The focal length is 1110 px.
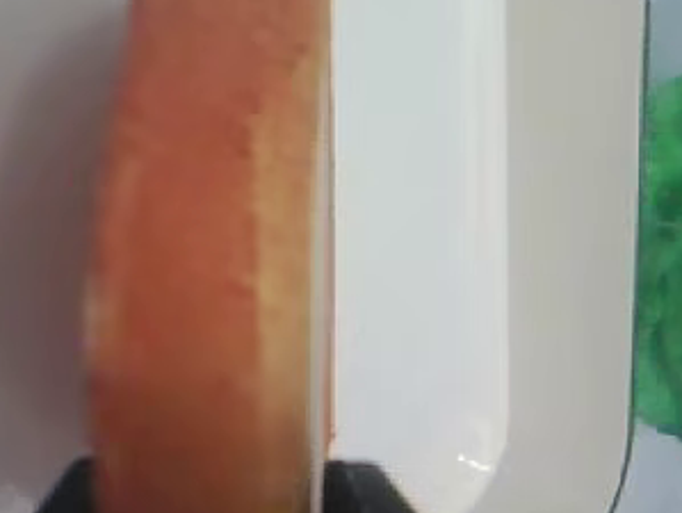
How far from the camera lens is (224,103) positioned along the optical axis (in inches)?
3.40

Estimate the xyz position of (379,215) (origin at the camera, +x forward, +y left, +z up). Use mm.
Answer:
(209, -7, 8)

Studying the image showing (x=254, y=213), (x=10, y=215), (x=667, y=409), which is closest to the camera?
(x=254, y=213)

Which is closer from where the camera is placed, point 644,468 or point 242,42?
point 242,42

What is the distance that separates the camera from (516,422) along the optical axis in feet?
0.855

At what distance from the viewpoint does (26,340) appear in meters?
0.151

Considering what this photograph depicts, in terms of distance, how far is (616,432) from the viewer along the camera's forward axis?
252 millimetres

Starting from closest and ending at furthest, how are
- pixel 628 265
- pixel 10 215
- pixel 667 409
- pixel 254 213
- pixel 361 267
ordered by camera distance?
1. pixel 254 213
2. pixel 10 215
3. pixel 361 267
4. pixel 628 265
5. pixel 667 409

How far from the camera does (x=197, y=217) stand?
0.273 feet

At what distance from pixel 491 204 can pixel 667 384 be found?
2.54 inches

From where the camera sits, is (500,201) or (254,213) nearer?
(254,213)

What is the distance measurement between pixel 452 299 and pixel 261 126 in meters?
0.154

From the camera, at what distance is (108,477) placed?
8.7cm

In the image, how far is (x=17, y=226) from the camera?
14.6cm

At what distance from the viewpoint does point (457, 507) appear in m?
0.253

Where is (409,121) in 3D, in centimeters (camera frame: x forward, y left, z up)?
(20.9, -1.3, 2.5)

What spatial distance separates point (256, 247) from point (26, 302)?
2.98 inches

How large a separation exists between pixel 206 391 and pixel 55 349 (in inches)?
3.05

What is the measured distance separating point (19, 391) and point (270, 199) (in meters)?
0.081

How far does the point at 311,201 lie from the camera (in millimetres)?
89

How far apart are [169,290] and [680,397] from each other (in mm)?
204

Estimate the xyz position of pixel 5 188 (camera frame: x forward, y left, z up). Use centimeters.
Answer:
(14.3, 4.4, 0.9)

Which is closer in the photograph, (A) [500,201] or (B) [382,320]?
(B) [382,320]
